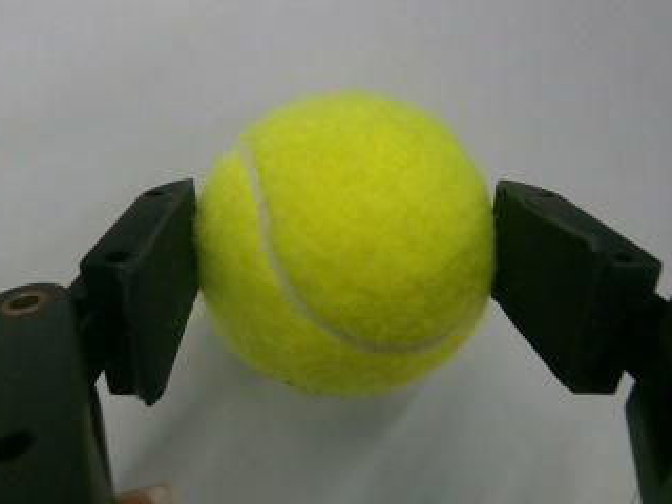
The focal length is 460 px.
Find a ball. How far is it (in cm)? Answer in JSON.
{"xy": [347, 238], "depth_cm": 8.7}
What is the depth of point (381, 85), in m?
0.182
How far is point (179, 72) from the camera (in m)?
0.169
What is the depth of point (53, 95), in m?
0.157
